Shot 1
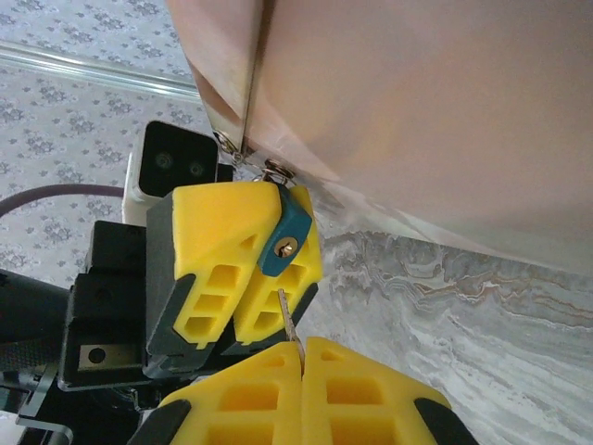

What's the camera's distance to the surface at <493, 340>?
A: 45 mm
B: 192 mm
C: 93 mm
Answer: B
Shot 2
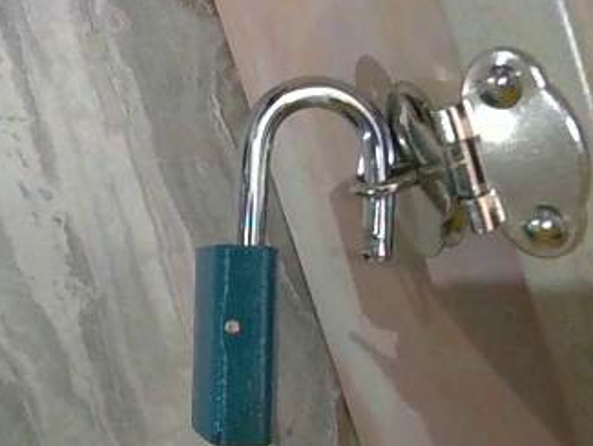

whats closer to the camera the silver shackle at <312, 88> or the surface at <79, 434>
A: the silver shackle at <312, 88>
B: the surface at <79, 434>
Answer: A
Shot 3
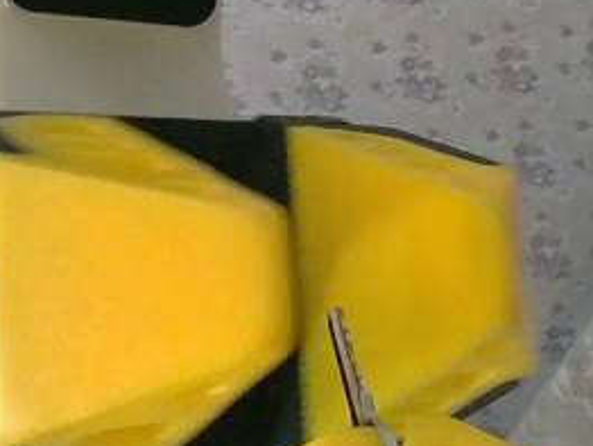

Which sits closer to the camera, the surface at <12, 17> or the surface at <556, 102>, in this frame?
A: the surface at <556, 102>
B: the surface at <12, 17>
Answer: B
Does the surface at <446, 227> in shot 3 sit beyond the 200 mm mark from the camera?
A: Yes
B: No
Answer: B
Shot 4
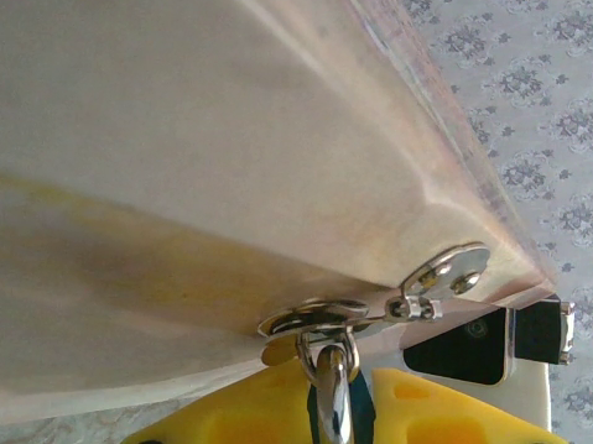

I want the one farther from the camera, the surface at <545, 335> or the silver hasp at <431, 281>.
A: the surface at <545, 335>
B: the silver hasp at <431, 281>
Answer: A
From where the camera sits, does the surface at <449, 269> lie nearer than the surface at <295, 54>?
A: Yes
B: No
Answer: B
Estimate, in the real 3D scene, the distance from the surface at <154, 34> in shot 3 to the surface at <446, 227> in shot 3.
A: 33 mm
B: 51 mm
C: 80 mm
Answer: C
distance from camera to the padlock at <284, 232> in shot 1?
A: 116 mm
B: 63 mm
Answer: A
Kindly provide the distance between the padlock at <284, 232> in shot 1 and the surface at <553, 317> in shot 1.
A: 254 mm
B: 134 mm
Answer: B
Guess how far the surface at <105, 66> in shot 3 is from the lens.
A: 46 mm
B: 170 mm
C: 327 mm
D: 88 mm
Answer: B
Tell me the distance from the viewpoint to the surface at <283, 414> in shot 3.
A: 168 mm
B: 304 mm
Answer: A
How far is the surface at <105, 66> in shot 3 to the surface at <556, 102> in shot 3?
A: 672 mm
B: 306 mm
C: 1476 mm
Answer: A
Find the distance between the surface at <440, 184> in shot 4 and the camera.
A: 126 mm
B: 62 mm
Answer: B
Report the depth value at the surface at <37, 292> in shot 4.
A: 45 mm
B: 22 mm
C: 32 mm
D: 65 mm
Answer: D
